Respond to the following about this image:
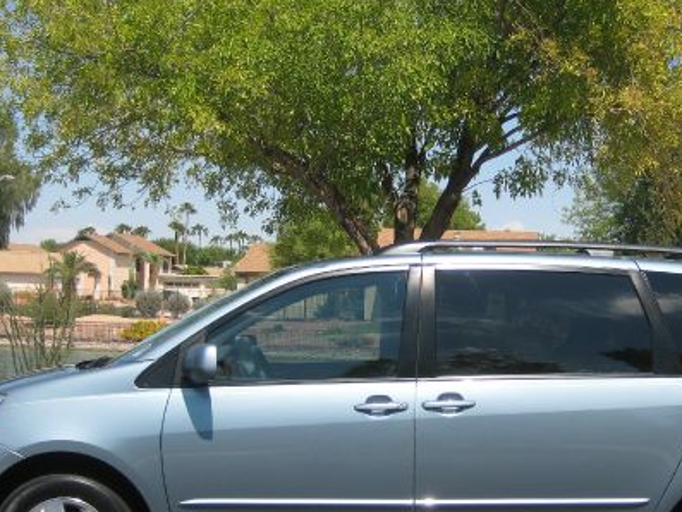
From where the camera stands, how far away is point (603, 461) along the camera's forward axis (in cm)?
510

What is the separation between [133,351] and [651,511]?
2.75m

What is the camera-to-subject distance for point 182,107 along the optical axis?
13.4m

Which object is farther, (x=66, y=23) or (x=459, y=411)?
(x=66, y=23)

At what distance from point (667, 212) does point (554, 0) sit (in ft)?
14.5

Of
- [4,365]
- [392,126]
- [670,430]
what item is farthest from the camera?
[4,365]

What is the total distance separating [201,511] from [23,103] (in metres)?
11.0

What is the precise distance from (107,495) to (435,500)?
1.58 metres

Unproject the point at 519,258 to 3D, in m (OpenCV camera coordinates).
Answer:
(0.93, 0.01, 5.49)

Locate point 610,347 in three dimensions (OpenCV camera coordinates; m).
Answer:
(1.37, 0.47, 5.32)

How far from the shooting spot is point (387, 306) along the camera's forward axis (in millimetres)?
5378

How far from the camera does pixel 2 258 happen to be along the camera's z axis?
70313mm

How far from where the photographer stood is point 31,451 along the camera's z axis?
518 centimetres

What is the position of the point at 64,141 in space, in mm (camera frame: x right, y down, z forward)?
(-3946, -1629, 15637)

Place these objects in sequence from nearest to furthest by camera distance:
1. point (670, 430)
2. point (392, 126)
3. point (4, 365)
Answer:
1. point (670, 430)
2. point (392, 126)
3. point (4, 365)

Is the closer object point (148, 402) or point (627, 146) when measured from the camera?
point (148, 402)

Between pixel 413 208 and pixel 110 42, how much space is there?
4.66 meters

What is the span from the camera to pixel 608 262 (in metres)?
5.56

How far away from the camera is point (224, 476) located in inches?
202

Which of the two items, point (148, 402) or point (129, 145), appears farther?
point (129, 145)

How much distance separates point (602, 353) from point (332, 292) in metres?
1.41

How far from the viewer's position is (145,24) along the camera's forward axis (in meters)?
13.4

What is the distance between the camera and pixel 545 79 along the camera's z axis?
1352 centimetres
